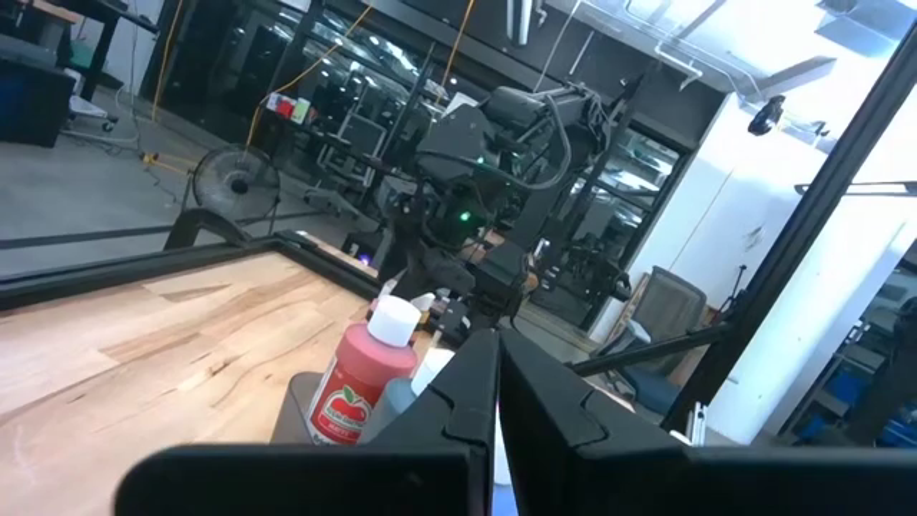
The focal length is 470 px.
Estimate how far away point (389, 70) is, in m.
3.775
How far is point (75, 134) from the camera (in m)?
3.246
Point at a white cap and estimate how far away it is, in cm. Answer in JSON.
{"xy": [396, 316], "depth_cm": 27.4}
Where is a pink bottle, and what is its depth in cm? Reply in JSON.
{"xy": [374, 360], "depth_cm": 26.2}
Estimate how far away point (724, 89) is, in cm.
353.1
